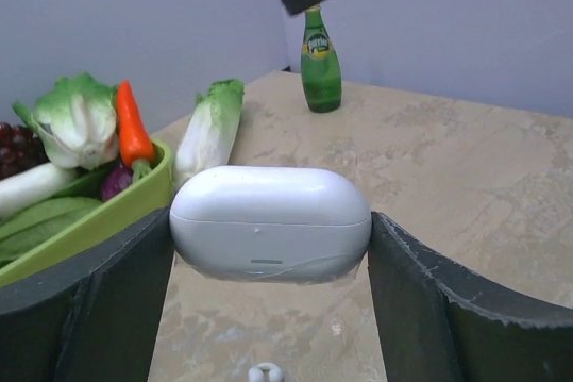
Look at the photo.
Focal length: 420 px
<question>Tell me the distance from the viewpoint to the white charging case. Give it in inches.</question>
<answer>5</answer>
